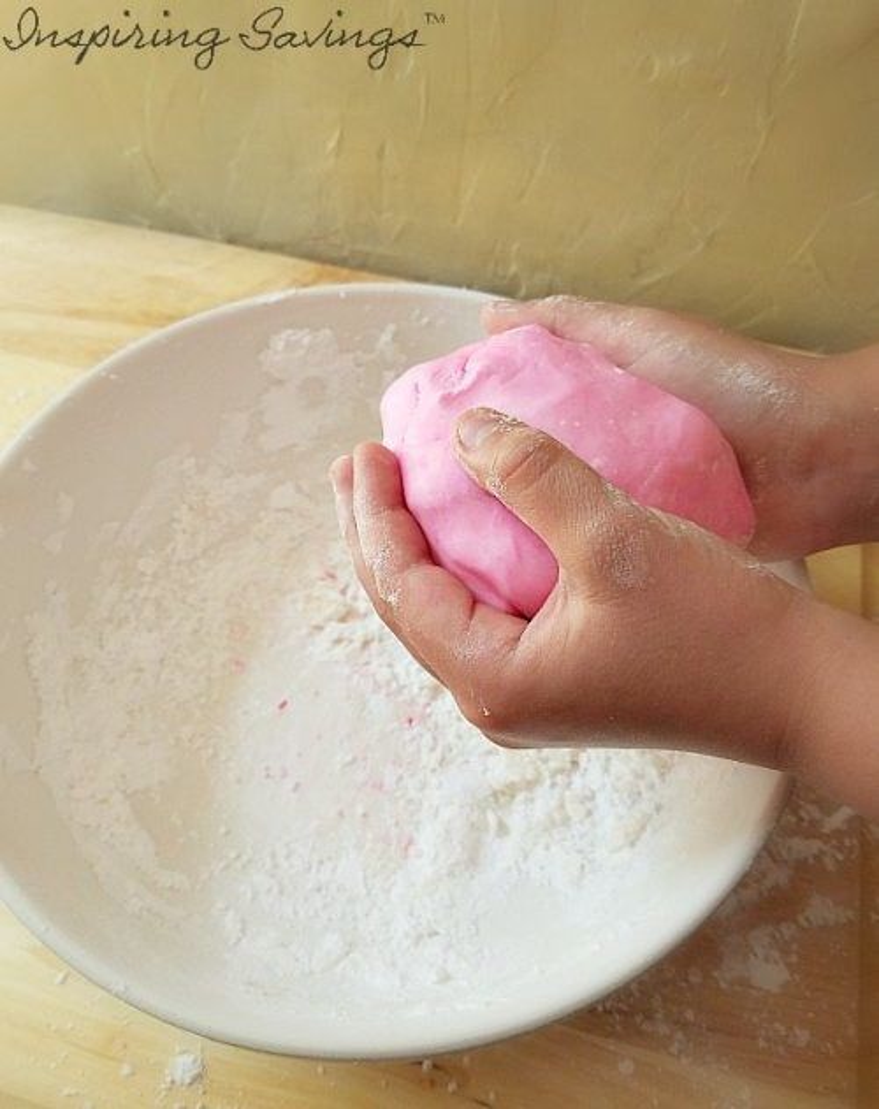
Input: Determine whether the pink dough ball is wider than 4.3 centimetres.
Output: yes
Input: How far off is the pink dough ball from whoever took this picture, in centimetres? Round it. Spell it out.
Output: forty-eight centimetres
